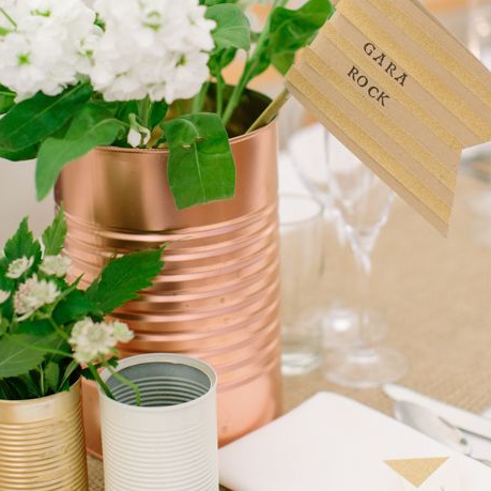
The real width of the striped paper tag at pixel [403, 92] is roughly 10.2 centimetres.
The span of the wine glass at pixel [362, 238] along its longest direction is 19.3 centimetres.
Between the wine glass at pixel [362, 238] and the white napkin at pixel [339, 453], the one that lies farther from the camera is the wine glass.
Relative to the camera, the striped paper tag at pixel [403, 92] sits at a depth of 101.7 centimetres.
